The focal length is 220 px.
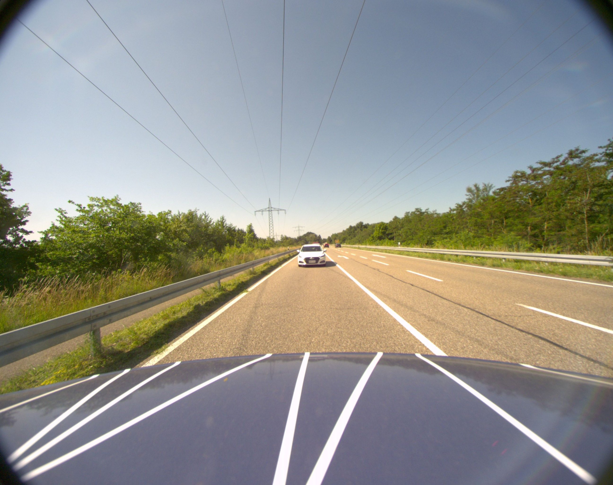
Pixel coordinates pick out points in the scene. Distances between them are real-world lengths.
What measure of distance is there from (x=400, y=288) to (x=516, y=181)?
75.5ft

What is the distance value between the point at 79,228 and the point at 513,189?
33759 millimetres

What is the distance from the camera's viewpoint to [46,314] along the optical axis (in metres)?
5.39

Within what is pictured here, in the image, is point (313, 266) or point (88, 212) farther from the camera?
point (313, 266)

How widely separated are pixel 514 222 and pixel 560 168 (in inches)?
200

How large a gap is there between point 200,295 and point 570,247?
2516 cm

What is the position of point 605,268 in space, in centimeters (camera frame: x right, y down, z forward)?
(960, 75, 693)

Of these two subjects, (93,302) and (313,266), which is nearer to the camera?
(93,302)

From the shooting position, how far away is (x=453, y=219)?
26.2 metres

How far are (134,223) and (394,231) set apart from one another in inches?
2022

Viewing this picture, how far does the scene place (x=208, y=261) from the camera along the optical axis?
14.4m

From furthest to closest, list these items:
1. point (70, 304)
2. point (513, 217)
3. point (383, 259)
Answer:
1. point (513, 217)
2. point (383, 259)
3. point (70, 304)

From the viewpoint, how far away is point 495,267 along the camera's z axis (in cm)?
1073

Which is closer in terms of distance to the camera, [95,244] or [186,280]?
[95,244]

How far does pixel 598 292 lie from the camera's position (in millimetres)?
6140

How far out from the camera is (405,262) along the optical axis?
51.3ft

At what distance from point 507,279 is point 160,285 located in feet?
45.4

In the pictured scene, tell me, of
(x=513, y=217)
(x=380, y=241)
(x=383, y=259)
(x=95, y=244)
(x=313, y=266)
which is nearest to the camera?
(x=95, y=244)

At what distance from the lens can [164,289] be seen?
8.95 m

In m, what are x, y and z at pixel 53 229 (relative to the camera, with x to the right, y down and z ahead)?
(-10.94, -0.67, 9.25)

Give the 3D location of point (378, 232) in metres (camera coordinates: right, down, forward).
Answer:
(17.03, -2.98, 52.09)

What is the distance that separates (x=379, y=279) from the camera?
9274 mm

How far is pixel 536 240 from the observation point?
18.8 m
